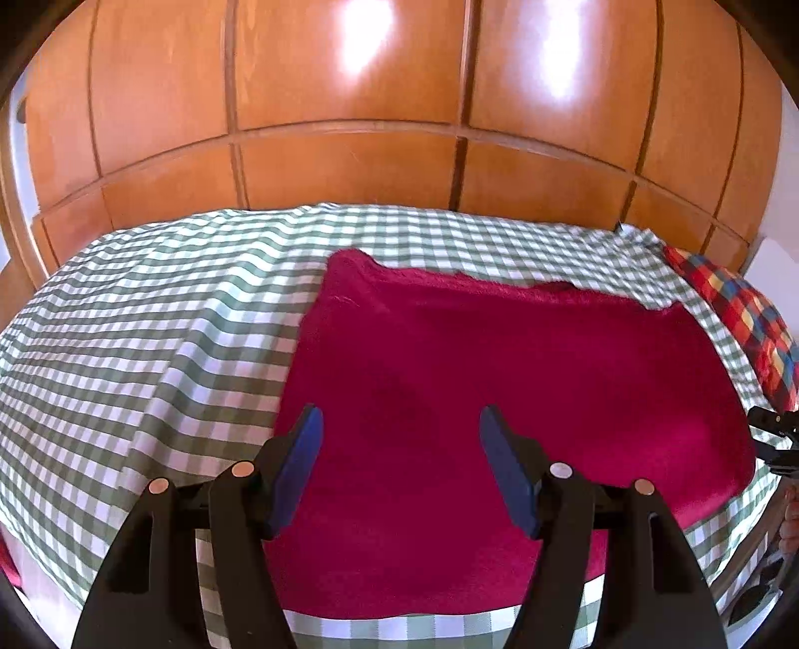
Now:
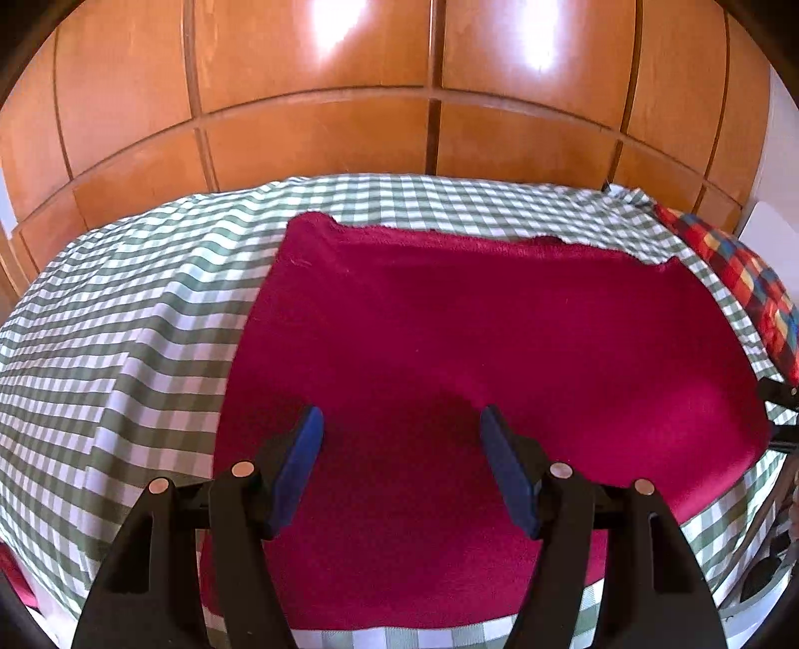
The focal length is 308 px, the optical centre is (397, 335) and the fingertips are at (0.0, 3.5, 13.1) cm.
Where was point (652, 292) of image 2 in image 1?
[654, 334]
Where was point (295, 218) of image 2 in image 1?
[336, 253]
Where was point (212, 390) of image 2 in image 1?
[254, 405]
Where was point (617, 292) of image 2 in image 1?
[621, 338]
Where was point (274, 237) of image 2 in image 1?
[310, 265]
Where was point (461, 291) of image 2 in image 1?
[485, 334]
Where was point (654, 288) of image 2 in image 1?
[656, 331]
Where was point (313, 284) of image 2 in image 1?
[354, 318]
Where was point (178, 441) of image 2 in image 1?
[219, 450]
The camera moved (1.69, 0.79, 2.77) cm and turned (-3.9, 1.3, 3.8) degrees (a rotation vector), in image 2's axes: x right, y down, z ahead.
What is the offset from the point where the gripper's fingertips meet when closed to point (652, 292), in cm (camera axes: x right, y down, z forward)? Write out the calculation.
In image 1: (654, 334)
Lens distortion: too large to triangulate
Depth by eye ≈ 19.4 cm
Right of the camera ≈ 21.9 cm
Down from the camera ≈ -3.7 cm
From the fingertips = (right, down, depth) - fingertips = (21.9, -3.7, 19.4) - (0.0, 3.5, 13.1) = (21.9, -7.2, 6.3) cm
Between the fingers? no
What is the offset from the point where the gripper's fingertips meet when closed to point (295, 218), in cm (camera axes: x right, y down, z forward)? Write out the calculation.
In image 1: (336, 253)
Lens distortion: too large to triangulate
Depth by eye ≈ 21.8 cm
Right of the camera ≈ -7.9 cm
Down from the camera ≈ -9.0 cm
From the fingertips = (right, down, depth) - fingertips = (-7.9, -9.0, 21.8) - (0.0, 3.5, 13.1) = (-7.9, -12.5, 8.7) cm
Between the fingers? no
